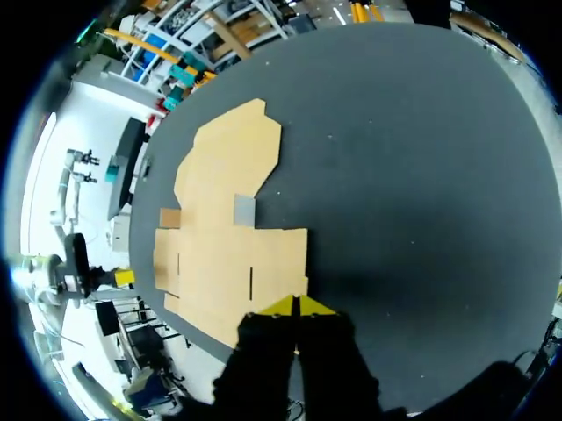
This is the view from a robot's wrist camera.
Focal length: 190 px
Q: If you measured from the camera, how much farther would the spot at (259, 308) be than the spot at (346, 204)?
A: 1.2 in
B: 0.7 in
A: A
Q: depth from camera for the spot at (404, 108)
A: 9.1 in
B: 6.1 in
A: B
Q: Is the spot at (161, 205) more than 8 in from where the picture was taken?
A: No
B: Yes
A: B
